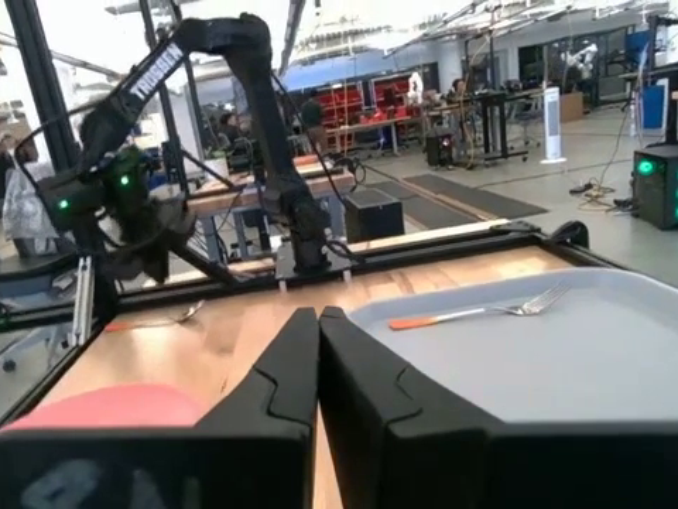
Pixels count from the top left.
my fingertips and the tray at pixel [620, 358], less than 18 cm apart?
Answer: no
